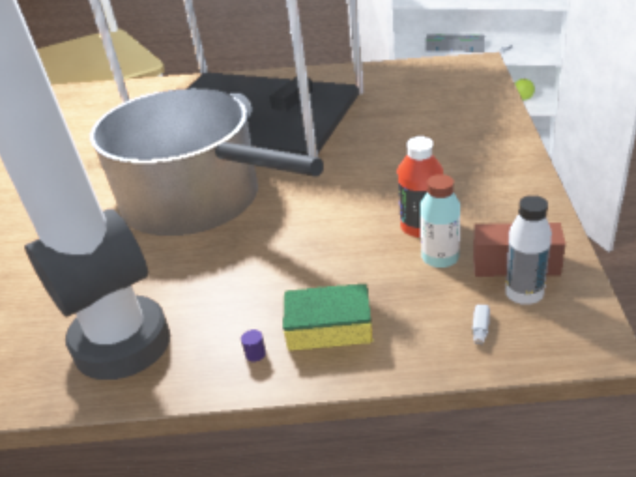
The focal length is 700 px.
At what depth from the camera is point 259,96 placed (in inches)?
48.33

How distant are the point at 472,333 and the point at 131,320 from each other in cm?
36.0

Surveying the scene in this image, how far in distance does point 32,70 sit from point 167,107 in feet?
1.467

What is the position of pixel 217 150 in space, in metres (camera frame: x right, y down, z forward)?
(-0.123, -0.109, 0.896)

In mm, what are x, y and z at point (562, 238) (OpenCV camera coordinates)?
(281, -1, 782)

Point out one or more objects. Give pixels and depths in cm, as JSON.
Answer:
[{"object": "bottle", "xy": [416, 184], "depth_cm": 84.2}, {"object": "sponge", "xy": [326, 317], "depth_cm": 74.0}]

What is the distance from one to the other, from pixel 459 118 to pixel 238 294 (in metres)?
0.504

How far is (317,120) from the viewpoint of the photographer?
3.732ft

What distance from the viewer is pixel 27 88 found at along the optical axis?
0.603 m

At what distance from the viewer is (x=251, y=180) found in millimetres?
985

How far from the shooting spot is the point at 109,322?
2.401 ft

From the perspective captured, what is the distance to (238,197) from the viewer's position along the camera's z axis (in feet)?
3.153

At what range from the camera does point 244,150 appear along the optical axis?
0.863 metres

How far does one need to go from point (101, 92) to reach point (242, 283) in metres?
0.645

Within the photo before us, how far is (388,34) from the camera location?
5.769 ft
